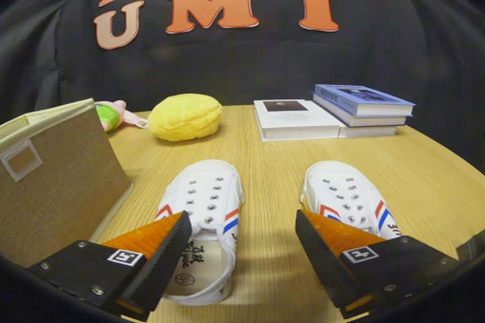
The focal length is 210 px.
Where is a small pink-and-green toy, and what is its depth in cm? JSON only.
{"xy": [112, 114], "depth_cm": 48.6}
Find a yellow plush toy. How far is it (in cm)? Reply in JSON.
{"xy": [185, 116], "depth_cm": 38.8}
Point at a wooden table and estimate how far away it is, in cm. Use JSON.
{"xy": [269, 174], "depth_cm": 30.5}
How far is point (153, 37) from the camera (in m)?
0.693
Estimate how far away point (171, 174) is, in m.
0.316
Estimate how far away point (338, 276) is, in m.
0.067
